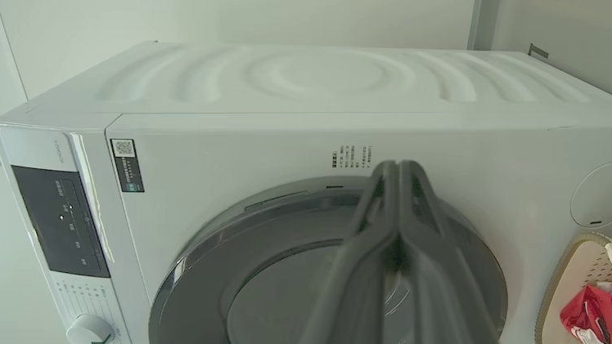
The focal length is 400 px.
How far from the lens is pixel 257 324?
2.010ft

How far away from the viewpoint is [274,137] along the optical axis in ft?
1.544

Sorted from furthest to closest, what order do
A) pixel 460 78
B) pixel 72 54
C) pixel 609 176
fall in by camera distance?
pixel 72 54 > pixel 460 78 > pixel 609 176

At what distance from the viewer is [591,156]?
0.437 metres

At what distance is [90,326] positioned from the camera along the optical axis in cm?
64.2

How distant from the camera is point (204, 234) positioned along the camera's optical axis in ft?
1.711

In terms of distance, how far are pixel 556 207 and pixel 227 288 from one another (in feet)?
1.444

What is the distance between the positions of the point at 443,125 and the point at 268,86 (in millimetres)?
273

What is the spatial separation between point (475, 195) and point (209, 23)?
81.5cm

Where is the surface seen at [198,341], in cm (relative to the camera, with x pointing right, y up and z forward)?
(-14.4, -23.1, 58.1)

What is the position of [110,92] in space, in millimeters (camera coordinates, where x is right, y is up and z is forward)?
(-267, 111, 609)

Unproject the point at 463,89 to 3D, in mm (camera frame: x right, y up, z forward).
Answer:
(226, 121, 551)

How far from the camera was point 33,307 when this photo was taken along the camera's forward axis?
4.467 feet

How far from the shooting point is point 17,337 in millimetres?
1420

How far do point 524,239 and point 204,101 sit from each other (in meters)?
0.459

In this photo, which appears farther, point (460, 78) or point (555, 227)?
point (460, 78)

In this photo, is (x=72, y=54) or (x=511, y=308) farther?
(x=72, y=54)

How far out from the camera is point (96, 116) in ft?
1.735

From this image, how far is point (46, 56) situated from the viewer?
110.3cm

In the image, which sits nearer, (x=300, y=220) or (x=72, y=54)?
(x=300, y=220)

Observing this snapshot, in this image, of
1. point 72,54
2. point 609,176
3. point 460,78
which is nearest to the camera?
point 609,176

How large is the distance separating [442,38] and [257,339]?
0.819 meters

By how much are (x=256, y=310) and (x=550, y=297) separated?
0.419 metres
